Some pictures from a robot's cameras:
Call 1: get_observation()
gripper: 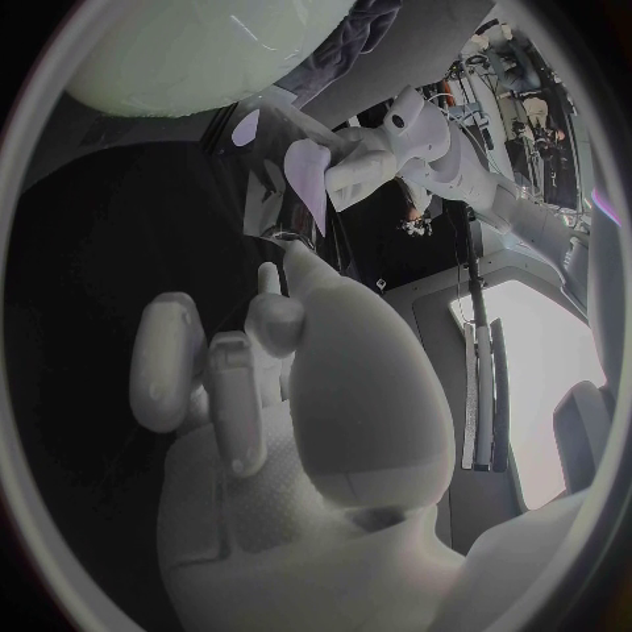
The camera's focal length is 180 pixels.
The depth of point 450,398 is 115.0 cm.
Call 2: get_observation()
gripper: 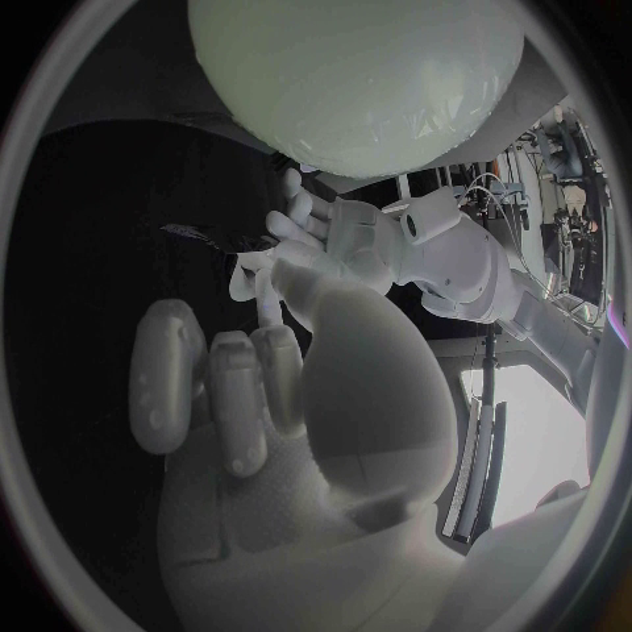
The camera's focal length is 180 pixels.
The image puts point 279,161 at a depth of 30.6 cm.
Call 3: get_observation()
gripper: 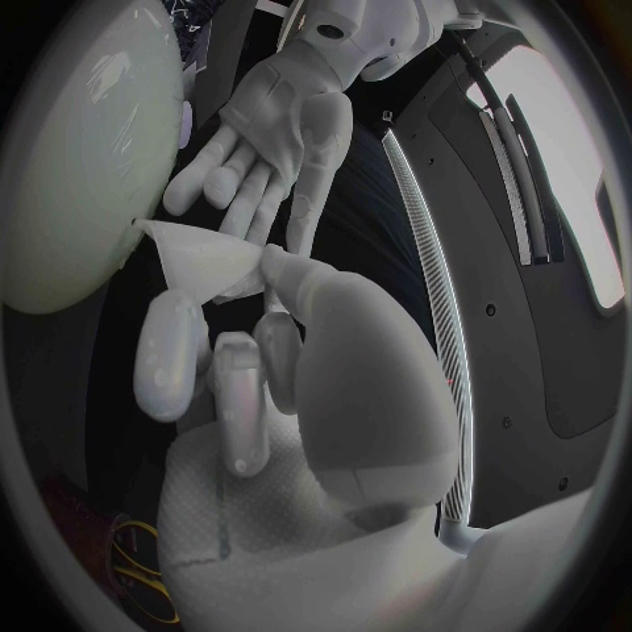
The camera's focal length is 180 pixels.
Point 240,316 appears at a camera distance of 56.1 cm.
